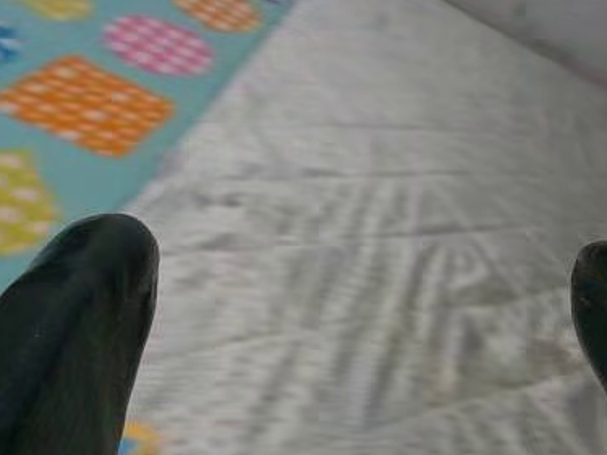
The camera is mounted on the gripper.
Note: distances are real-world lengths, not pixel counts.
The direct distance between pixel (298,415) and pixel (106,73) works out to 42.5 cm.
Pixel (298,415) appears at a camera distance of 47.7 cm.
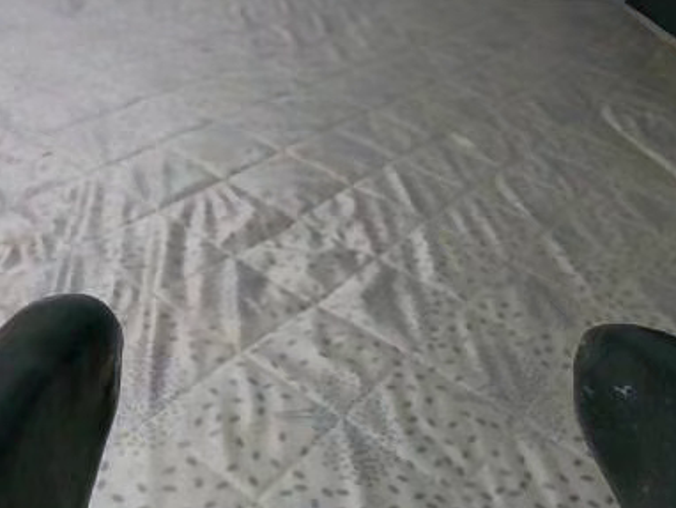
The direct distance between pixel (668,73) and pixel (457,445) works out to 101.0 cm.
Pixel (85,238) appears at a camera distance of 64.4 cm.
